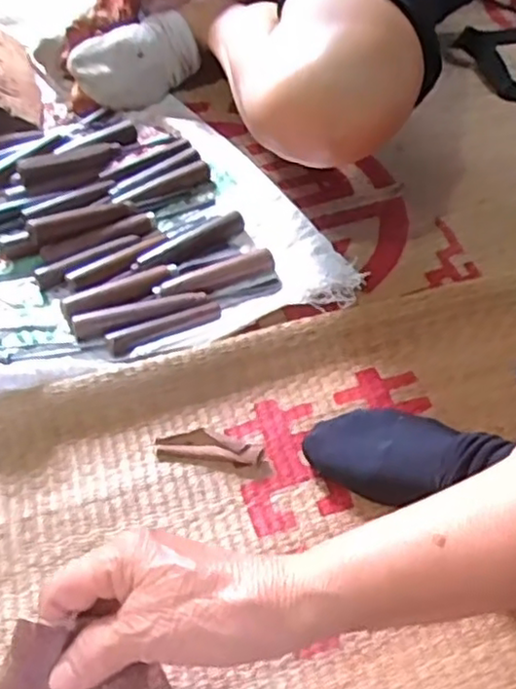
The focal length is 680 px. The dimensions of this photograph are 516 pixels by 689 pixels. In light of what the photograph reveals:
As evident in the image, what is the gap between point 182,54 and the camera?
0.77 m

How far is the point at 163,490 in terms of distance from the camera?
0.49m

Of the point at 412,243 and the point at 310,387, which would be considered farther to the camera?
the point at 412,243

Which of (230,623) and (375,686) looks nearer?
(230,623)

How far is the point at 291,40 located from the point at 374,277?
22.0 cm

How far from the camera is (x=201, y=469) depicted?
0.51 metres

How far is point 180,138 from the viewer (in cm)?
74.3

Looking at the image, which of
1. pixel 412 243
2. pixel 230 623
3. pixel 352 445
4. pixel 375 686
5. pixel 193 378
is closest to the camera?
pixel 230 623

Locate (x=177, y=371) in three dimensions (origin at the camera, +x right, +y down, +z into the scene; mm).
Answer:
(-64, 22, 539)

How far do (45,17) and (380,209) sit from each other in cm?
62.7

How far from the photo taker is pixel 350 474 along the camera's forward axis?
18.92 inches

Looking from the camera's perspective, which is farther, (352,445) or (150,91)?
(150,91)

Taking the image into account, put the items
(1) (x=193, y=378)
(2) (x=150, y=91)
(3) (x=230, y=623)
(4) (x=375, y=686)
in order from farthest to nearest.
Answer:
(2) (x=150, y=91) > (1) (x=193, y=378) > (4) (x=375, y=686) > (3) (x=230, y=623)

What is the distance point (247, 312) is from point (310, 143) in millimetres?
159

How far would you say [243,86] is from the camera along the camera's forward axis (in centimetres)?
55.2

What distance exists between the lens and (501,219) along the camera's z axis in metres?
0.69

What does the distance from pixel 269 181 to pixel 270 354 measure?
8.95 inches

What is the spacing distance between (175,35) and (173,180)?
189 millimetres

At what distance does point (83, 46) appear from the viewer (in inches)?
28.88

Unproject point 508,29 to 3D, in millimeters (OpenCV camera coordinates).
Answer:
(325, -408, 914)

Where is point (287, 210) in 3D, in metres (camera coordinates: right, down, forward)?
(0.029, -0.134, 0.684)

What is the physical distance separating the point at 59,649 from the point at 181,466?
210 mm

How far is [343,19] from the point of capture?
0.49 m
